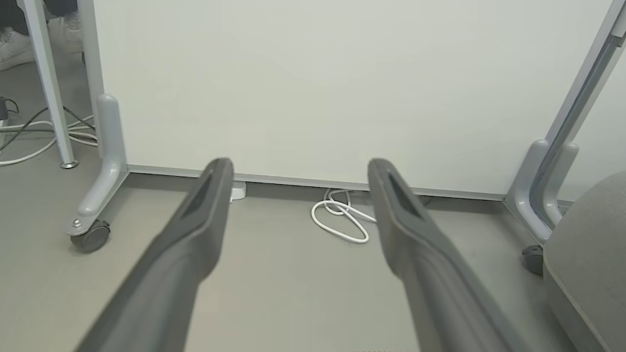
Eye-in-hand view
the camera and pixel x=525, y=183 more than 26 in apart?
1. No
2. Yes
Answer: 2
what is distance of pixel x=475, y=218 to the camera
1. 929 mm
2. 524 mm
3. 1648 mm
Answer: 1
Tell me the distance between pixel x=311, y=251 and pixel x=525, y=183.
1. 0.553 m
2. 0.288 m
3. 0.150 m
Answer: 1
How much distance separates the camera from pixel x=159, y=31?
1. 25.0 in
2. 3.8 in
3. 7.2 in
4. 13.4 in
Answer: 1
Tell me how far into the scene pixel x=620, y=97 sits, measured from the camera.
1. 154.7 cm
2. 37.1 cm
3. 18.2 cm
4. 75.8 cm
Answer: 4
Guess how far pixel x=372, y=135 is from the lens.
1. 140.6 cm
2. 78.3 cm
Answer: 2
